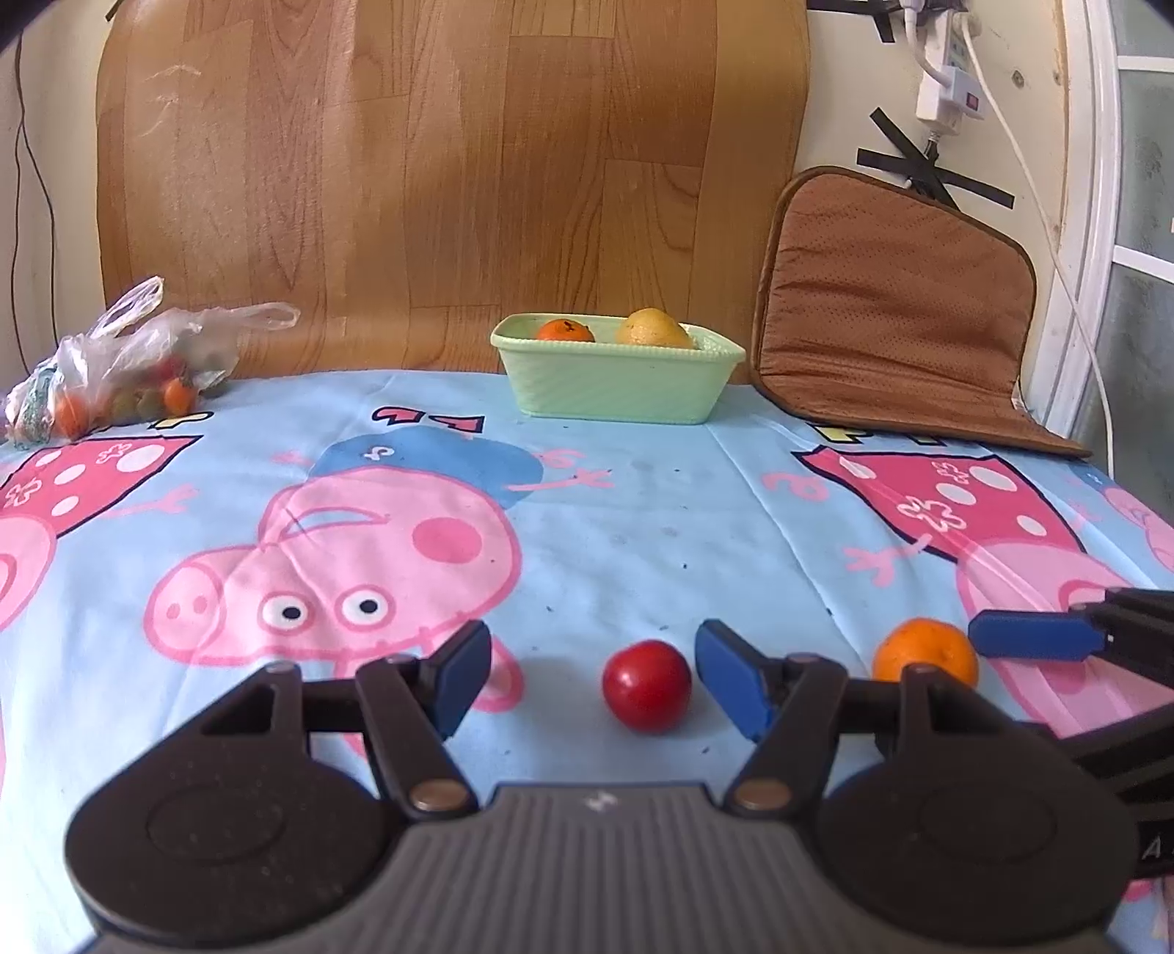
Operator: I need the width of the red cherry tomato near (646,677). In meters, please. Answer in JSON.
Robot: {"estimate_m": 0.024}
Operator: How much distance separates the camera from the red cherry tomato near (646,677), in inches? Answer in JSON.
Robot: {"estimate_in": 5.5}
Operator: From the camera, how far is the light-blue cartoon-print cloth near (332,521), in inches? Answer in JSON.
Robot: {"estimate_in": 9.0}
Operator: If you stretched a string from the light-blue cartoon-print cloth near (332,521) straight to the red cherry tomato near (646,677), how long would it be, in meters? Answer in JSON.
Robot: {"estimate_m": 0.165}
